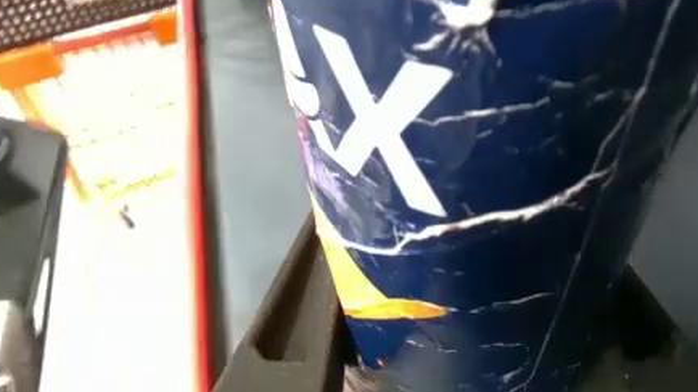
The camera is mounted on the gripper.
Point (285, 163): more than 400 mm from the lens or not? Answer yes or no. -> no
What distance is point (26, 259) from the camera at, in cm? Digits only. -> 41.1
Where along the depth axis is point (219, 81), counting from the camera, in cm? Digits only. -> 32.7
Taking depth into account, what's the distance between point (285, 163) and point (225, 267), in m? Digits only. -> 0.066
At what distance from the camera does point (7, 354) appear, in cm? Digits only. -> 35.2
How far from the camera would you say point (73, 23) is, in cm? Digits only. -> 66.2
